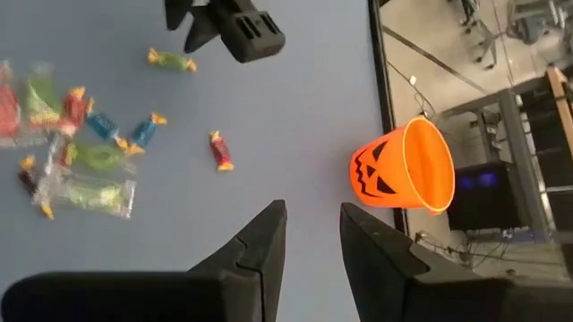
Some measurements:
* **depth reading for the spot at pixel (x=381, y=154):** 44.5cm
* **the spot at pixel (x=381, y=154) distance from the spot at pixel (x=353, y=17):** 34.3cm
* **further back: the spot at pixel (x=249, y=300) or the spot at pixel (x=543, y=113):** the spot at pixel (x=543, y=113)
* **the spot at pixel (x=214, y=237) vs the spot at pixel (x=444, y=134) closest:** the spot at pixel (x=214, y=237)
* **the spot at pixel (x=353, y=17) z-depth:** 61.5cm
